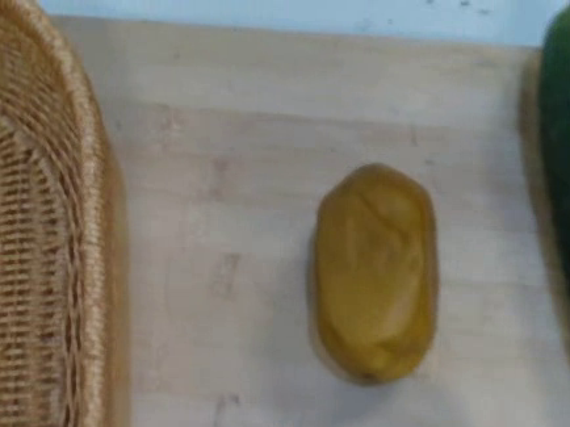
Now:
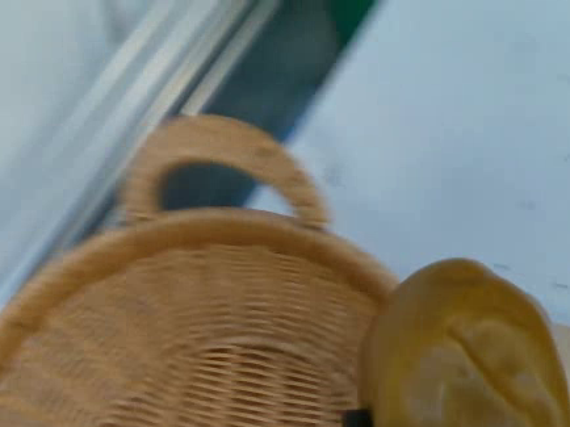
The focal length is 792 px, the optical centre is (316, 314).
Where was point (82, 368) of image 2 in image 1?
out of view
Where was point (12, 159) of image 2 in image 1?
out of view
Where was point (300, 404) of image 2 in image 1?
out of view
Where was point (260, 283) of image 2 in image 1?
out of view
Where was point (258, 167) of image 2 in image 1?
out of view
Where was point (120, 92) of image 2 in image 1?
out of view
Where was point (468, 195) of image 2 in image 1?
out of view
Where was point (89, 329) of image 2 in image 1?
out of view
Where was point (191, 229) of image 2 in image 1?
out of view
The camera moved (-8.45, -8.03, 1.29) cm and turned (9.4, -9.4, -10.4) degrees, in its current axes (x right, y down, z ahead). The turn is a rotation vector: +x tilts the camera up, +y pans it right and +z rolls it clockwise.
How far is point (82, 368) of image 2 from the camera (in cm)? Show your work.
Same point in image 1: out of view, so can't triangulate
Estimated depth ≈ 42.8 cm
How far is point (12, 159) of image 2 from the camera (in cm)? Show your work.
Same point in image 1: out of view, so can't triangulate
Estimated depth ≈ 52.0 cm
